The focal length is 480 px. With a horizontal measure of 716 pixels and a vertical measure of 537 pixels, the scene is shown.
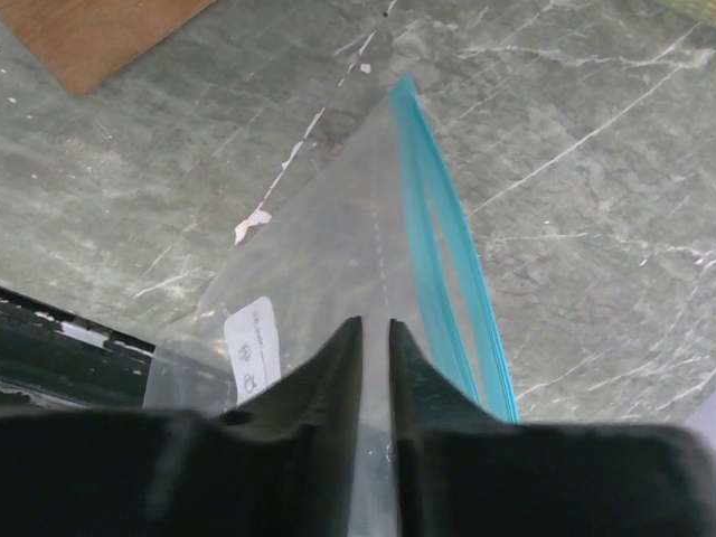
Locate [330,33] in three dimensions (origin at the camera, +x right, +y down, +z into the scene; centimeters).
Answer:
(-1.7, -15.0, 30.9)

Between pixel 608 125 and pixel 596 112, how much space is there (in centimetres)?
1.7

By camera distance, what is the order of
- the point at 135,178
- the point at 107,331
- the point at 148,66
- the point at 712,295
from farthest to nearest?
the point at 712,295, the point at 107,331, the point at 135,178, the point at 148,66

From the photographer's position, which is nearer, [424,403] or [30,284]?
[424,403]

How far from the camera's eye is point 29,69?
287mm

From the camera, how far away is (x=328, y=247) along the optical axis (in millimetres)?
376

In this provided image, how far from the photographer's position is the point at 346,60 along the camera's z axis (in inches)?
12.52

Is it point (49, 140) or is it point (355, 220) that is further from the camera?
point (355, 220)

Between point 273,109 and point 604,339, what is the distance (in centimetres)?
39.7

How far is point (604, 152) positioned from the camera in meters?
0.390

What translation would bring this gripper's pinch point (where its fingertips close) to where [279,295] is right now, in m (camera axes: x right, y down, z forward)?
(-0.068, 0.003, 0.242)

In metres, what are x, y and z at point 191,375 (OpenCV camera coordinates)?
(-0.133, 0.086, 0.399)

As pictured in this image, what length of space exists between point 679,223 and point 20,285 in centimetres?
54.8

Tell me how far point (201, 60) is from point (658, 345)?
1.715ft

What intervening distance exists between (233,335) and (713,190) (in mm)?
459

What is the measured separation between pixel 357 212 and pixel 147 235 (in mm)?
147

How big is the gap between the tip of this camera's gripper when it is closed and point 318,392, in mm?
62

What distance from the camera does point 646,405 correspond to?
553mm

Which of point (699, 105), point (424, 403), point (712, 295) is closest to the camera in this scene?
point (424, 403)

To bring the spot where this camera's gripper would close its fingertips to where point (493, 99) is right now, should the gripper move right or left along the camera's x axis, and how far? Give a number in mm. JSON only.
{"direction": "right", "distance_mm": 95}

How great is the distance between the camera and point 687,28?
14.05 inches

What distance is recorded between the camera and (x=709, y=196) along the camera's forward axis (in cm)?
43.5

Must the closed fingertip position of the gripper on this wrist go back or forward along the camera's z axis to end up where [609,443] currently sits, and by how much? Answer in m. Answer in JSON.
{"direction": "back", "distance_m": 0.118}

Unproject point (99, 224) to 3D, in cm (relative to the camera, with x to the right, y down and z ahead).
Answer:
(-17.0, -2.9, 33.1)

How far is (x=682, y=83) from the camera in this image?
1.238 ft

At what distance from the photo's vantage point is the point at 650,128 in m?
0.388

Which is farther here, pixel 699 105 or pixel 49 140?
pixel 699 105
